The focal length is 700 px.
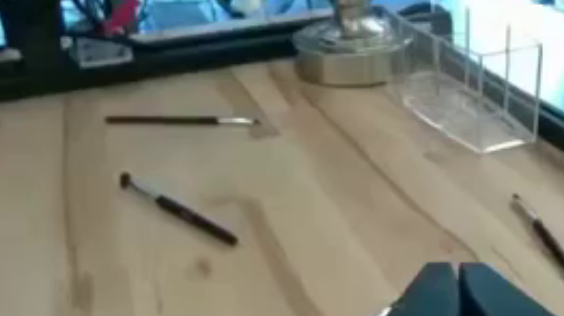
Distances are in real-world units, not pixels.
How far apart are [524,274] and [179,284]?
0.635 ft

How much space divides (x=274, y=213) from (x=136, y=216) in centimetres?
9.2

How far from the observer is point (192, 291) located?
1.313 feet

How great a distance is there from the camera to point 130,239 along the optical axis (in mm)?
460

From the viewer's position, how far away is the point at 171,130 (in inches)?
24.38

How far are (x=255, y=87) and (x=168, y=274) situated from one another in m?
0.313

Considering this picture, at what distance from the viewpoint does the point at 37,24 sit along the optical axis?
71.3cm

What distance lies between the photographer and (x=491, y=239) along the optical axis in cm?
41.0

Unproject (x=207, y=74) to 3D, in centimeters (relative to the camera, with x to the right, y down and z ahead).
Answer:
(-7.2, -8.6, 74.6)

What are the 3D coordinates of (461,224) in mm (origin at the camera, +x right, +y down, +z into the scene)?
(113, 42, 429)

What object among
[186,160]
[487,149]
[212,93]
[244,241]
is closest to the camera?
[244,241]

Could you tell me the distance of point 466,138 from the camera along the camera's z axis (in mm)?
538

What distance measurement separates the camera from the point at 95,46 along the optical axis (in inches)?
29.84

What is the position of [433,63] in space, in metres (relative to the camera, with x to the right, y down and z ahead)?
(0.154, -0.095, 0.695)

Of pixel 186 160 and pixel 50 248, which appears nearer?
pixel 50 248

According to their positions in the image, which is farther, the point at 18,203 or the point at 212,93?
the point at 212,93

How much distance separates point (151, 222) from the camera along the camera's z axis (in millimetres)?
477

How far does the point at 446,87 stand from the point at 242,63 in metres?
0.230

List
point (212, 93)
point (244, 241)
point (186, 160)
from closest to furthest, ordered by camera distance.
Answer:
point (244, 241) → point (186, 160) → point (212, 93)

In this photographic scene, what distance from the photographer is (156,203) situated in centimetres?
49.9

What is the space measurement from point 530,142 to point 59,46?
0.461 m

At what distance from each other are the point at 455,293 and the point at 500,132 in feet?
1.580

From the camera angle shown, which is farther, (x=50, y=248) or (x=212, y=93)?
(x=212, y=93)
